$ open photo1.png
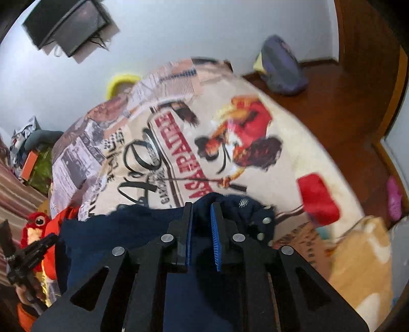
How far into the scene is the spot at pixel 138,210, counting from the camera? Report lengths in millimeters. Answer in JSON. {"answer_mm": 204}
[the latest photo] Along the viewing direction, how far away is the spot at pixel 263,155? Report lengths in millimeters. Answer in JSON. {"answer_mm": 251}
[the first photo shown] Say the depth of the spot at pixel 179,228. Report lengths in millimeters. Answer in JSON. {"answer_mm": 88}
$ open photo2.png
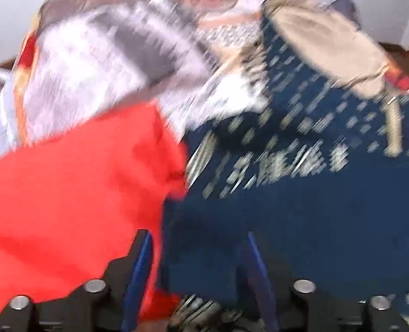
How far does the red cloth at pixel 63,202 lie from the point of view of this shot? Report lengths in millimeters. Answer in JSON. {"answer_mm": 199}
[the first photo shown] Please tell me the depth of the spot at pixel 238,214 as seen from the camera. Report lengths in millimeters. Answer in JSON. {"answer_mm": 142}
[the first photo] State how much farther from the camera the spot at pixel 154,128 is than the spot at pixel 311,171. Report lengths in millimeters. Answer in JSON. {"answer_mm": 96}
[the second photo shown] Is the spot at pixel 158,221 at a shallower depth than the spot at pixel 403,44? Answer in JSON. {"answer": true}
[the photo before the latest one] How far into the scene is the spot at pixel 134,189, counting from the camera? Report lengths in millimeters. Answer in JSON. {"answer_mm": 241}
